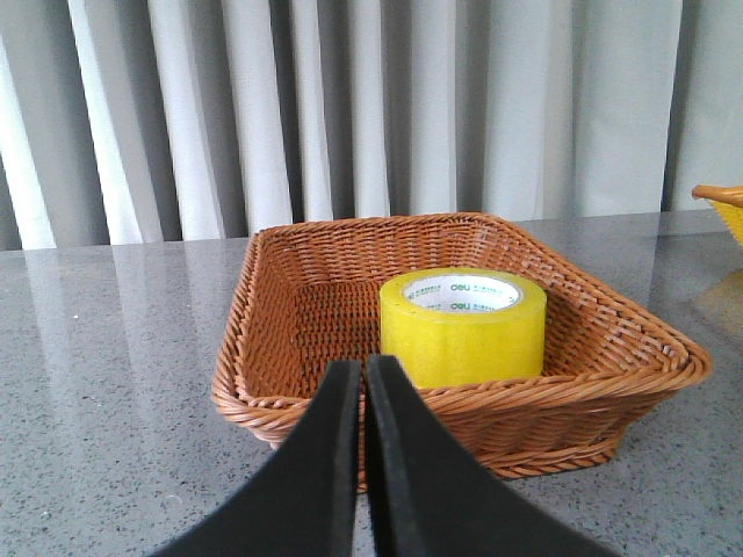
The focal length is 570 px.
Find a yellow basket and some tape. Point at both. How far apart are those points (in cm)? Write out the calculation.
Yellow basket: at (726, 200), depth ~ 58.0 cm
Tape: at (460, 325), depth ~ 33.6 cm
Gap in the image plane ~ 32.0 cm
Depth gap = 58.0 - 33.6 = 24.4 cm
Total distance = sqrt(gap in the image plane**2 + depth gap**2) = sqrt(32.0**2 + 24.4**2) = 40.2 cm
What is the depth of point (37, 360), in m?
0.442
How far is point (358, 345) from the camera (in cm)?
42.5
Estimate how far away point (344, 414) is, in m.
0.090
